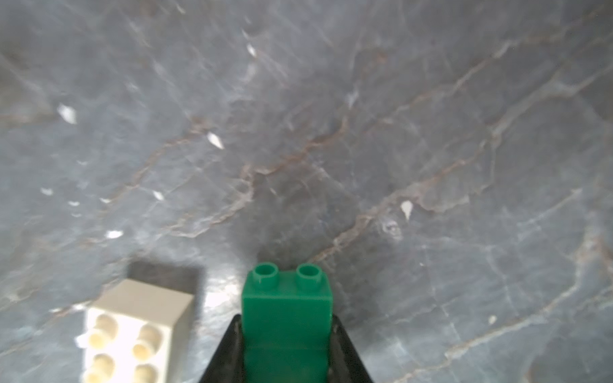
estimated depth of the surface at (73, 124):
84 mm
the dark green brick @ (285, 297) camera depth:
75 mm
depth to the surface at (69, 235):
92 mm
